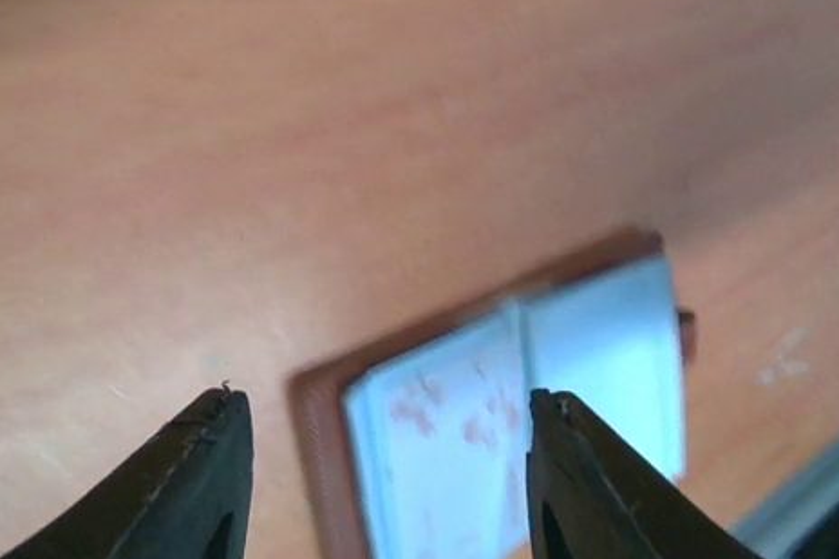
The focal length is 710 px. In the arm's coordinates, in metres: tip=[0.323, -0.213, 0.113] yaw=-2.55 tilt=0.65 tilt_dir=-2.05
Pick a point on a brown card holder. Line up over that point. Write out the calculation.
Brown card holder: pixel (315, 389)
Where the gripper would land: (170, 256)
Gap right in the picture ≈ 0.040 m
Gap up in the picture ≈ -0.046 m
Picture right, in the arm's axes = (cos(yaw), sin(yaw)) = (cos(-2.55), sin(-2.55)) = (-0.830, -0.558)
Picture up, in the arm's axes = (-sin(yaw), cos(yaw)) = (0.558, -0.830)
Move = gap right × picture right + gap up × picture up = 0.040 × (-0.830, -0.558) + (-0.046) × (0.558, -0.830) = (-0.059, 0.016) m
Target = tip + move = (0.323, -0.213) + (-0.059, 0.016) = (0.264, -0.197) m
Distance to move = √((-0.059)² + 0.016²) = 0.061 m
Lined up already (within 0.02 m)? 0.061 ≥ 0.02, so no
